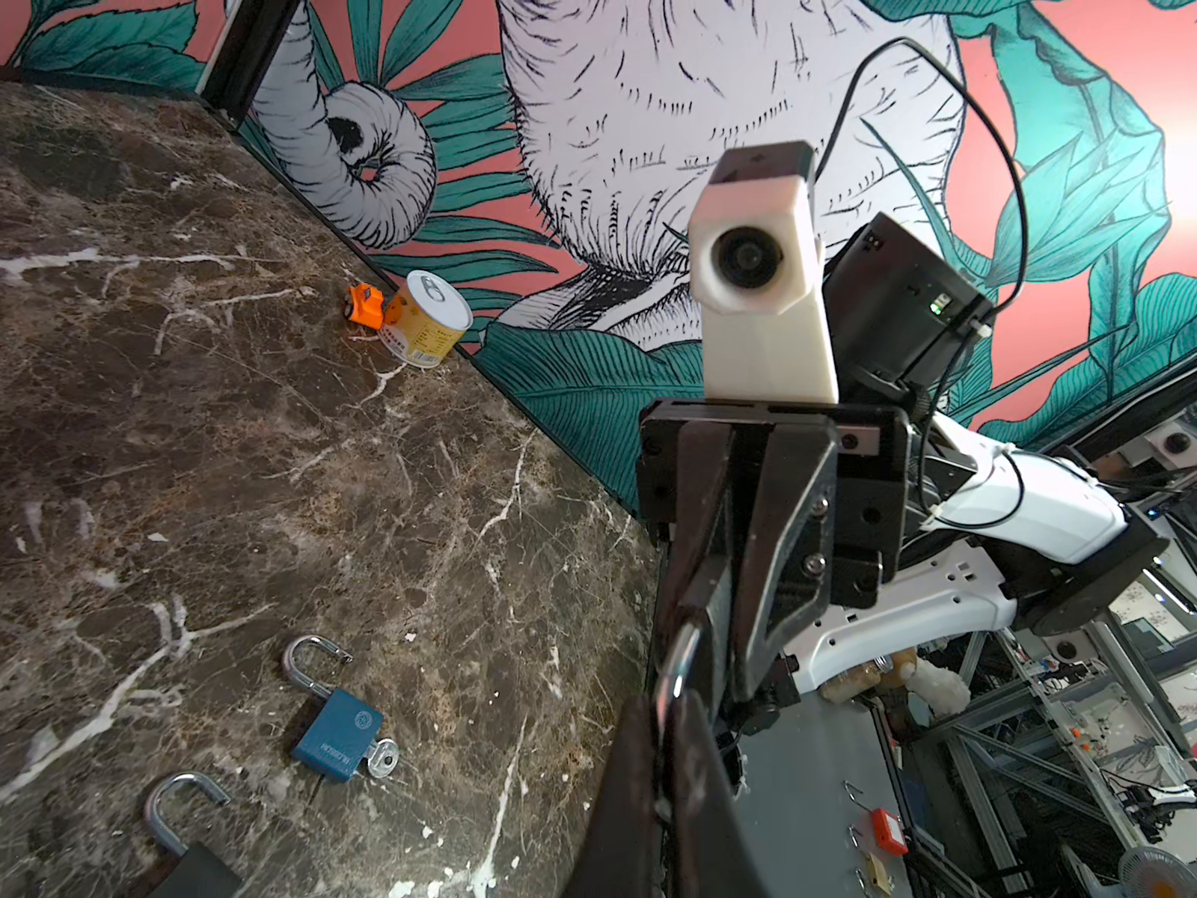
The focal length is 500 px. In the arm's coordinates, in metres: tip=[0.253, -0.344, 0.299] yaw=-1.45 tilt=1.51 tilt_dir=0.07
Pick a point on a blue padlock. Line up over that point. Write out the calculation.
Blue padlock: at (339, 740)
Spot straight below the gripper: below the picture
Gap right in the picture ≈ 0.004 m
Gap up in the picture ≈ 0.111 m
Picture right, in the arm's axes = (cos(yaw), sin(yaw)) = (cos(-1.45), sin(-1.45)) = (0.121, -0.993)
Picture up, in the arm's axes = (-sin(yaw), cos(yaw)) = (0.993, 0.121)
Move = gap right × picture right + gap up × picture up = 0.004 × (0.121, -0.993) + 0.111 × (0.993, 0.121) = (0.111, 0.009) m
Goal = tip + move = (0.253, -0.344) + (0.111, 0.009) = (0.364, -0.335) m
Length of the move = √(0.111² + 0.009²) = 0.111 m
Already lined up (within 0.02 m)? 0.111 ≥ 0.02, so no
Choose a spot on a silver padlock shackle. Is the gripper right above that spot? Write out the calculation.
Silver padlock shackle: at (194, 777)
Spot straight below the gripper: below the picture
Gap right in the picture ≈ -0.048 m
Gap up in the picture ≈ 0.078 m
Picture right, in the arm's axes = (cos(yaw), sin(yaw)) = (cos(-1.45), sin(-1.45)) = (0.121, -0.993)
Picture up, in the arm's axes = (-sin(yaw), cos(yaw)) = (0.993, 0.121)
Move = gap right × picture right + gap up × picture up = -0.048 × (0.121, -0.993) + 0.078 × (0.993, 0.121) = (0.072, 0.057) m
Goal = tip + move = (0.253, -0.344) + (0.072, 0.057) = (0.325, -0.287) m
Length of the move = √(0.072² + 0.057²) = 0.092 m
Lined up (within 0.02 m)? 0.092 ≥ 0.02, so no
